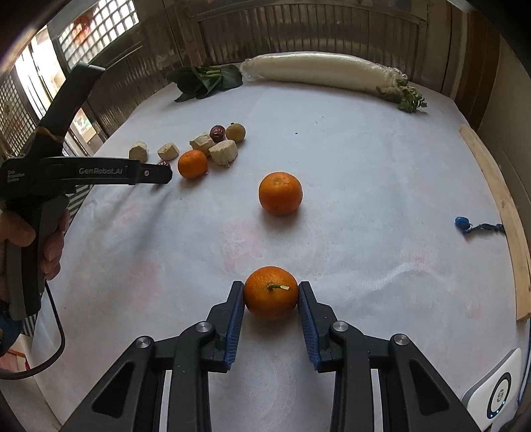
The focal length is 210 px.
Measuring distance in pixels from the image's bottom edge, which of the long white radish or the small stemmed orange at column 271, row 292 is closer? the small stemmed orange
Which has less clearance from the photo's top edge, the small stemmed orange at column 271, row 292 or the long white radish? the long white radish
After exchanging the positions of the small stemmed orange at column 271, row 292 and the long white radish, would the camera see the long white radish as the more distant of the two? no
